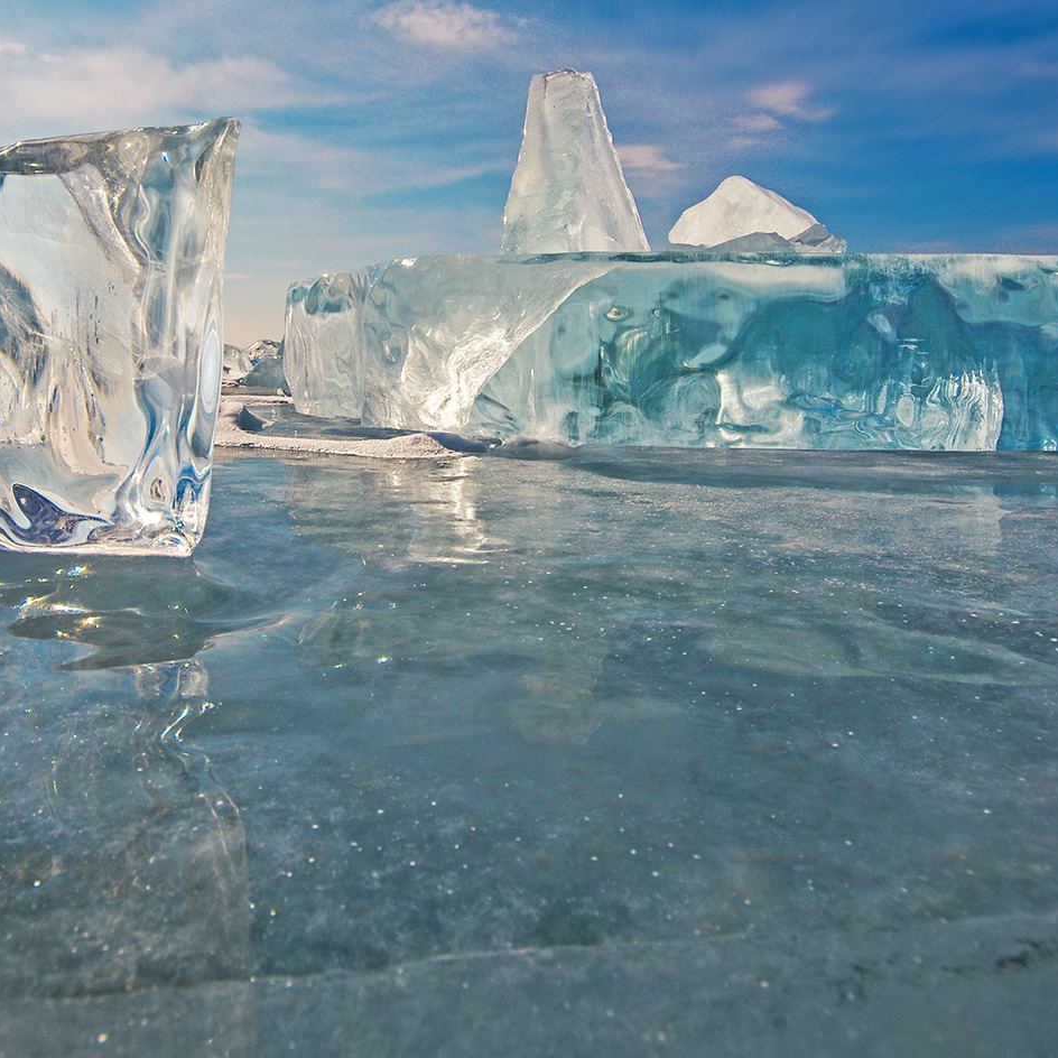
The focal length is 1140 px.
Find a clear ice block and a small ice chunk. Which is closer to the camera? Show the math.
Clear ice block: at (903, 350), depth ≈ 181.3 cm
Small ice chunk: at (52, 331), depth ≈ 93.6 cm
Compare the depths: 93.6 < 181.3
Answer: small ice chunk
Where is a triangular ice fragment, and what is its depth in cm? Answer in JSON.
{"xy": [568, 176], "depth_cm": 227.0}
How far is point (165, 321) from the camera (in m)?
0.936
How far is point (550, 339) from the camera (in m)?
1.849
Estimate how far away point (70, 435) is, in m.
0.942
